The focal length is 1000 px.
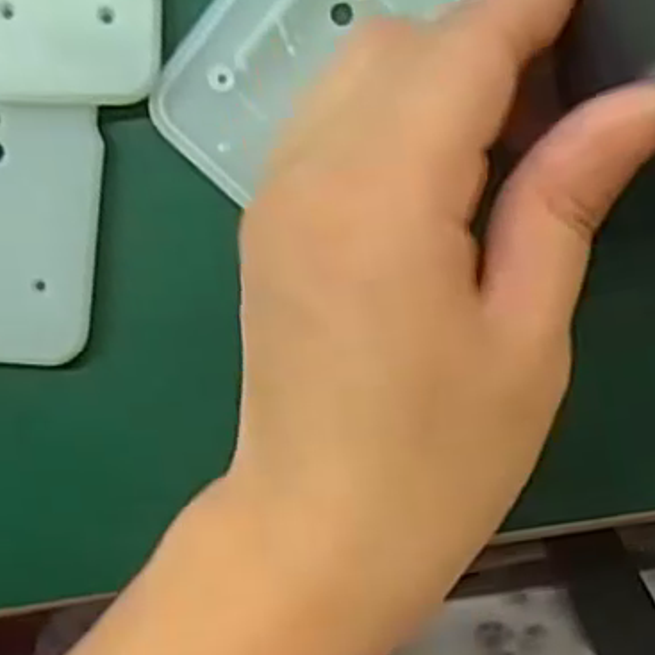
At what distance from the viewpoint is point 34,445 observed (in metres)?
0.246

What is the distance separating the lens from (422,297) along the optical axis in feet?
0.540

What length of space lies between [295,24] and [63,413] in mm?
105

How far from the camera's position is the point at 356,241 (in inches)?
6.36

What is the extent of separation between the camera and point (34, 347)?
0.240m

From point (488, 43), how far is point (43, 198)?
112 millimetres

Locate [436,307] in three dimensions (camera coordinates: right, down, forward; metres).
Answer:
(0.018, -0.003, 0.166)

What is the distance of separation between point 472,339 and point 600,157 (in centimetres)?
4.1

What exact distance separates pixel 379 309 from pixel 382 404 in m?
0.015

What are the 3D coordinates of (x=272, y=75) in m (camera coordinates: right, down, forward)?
(-0.012, -0.055, 0.236)

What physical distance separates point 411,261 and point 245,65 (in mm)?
91

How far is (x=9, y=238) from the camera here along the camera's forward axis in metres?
0.238

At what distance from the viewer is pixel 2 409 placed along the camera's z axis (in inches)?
9.58

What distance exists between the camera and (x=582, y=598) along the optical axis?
0.304m

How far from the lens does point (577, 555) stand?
313 mm

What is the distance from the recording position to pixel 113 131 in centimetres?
23.8

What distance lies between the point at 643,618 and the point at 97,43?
0.715 feet

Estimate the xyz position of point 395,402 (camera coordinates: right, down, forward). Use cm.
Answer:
(1.1, 1.3, 16.4)
